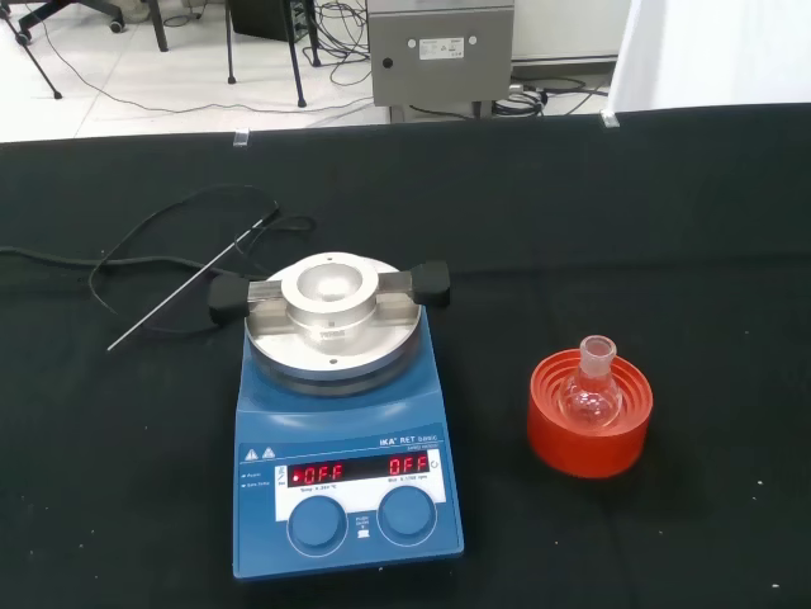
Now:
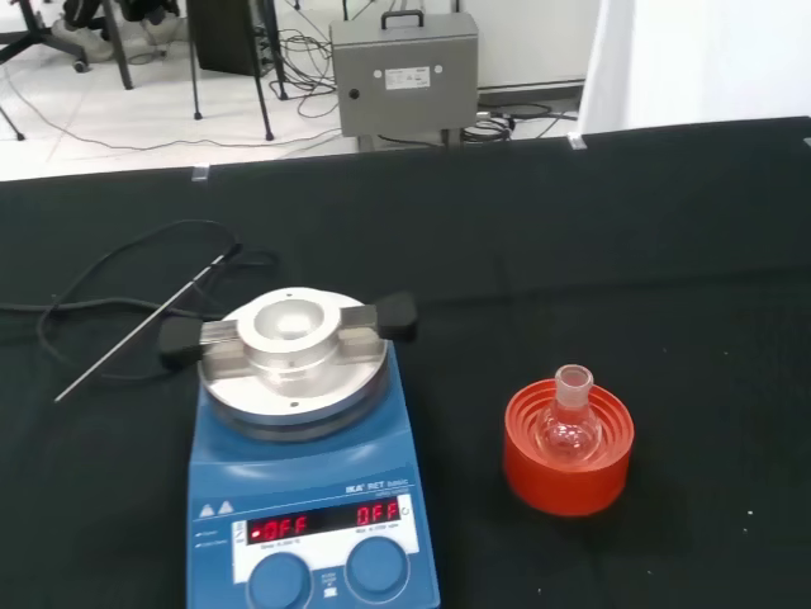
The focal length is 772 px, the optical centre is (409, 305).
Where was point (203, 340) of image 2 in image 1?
[250, 298]
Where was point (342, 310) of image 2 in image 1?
[380, 275]
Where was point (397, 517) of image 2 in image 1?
[426, 469]
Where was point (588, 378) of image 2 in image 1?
[611, 349]
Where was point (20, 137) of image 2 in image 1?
[58, 96]
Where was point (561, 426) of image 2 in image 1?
[584, 394]
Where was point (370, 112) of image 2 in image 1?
[403, 81]
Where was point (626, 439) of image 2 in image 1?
[645, 408]
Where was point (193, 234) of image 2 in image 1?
[234, 197]
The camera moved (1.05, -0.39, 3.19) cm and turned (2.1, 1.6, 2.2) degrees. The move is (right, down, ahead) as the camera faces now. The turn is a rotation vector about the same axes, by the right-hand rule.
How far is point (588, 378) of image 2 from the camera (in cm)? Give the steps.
Match in image 1: (611, 349)
Lens distortion: small
With the camera's turn undone = (611, 349) rotated by (-2.1, -1.6, -2.2) degrees = (591, 370)
Shift in y = 370 − 378 = -8 px, too small to triangulate
Estimated depth ≈ 54.1 cm
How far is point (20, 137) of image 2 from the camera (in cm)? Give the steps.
Match in image 1: (58, 96)
Lens distortion: small
With the camera's turn undone = (58, 96) rotated by (-2.1, -1.6, -2.2) degrees = (28, 138)
Shift in x = 28 − 20 = 8 px, too small to triangulate
Estimated depth ≈ 283.8 cm
